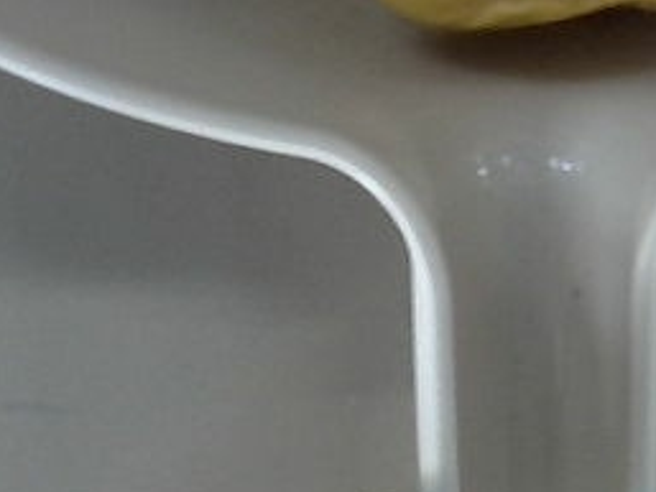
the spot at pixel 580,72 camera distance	0.157 metres.
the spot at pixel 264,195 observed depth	0.211 metres.
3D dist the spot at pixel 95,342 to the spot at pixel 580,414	0.105 metres.
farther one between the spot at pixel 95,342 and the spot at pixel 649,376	The spot at pixel 95,342.
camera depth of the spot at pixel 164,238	0.215 metres.
